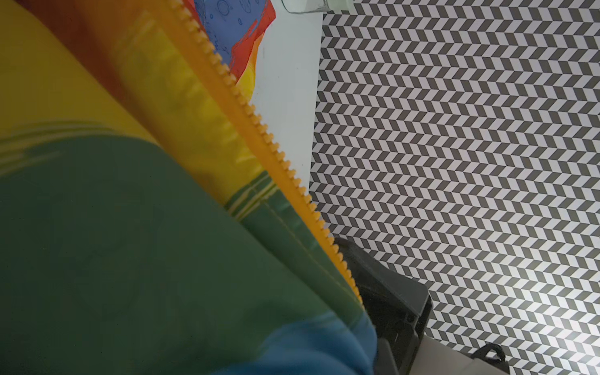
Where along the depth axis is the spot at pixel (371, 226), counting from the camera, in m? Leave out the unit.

0.694

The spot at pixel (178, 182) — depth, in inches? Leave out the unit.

3.1

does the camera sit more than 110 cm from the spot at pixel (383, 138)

No

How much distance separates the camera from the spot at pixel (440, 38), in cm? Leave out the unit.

56.8

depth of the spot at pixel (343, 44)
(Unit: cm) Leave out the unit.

66.9

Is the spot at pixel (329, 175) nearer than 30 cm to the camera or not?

No

